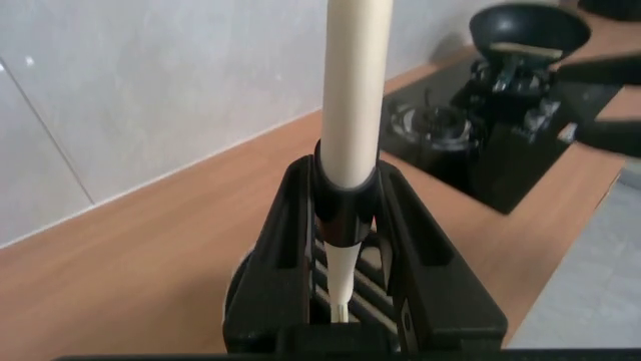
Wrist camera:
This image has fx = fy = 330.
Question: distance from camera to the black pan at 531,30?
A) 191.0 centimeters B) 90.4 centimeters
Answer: B)

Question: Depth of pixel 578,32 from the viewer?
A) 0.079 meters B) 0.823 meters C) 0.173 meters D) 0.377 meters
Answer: B)

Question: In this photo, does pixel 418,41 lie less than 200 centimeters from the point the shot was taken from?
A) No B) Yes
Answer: B)

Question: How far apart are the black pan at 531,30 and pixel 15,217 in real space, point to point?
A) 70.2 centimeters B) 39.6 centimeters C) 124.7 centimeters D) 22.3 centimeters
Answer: C)

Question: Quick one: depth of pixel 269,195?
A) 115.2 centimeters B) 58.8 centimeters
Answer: B)

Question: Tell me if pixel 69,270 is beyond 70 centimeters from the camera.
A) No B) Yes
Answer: A)

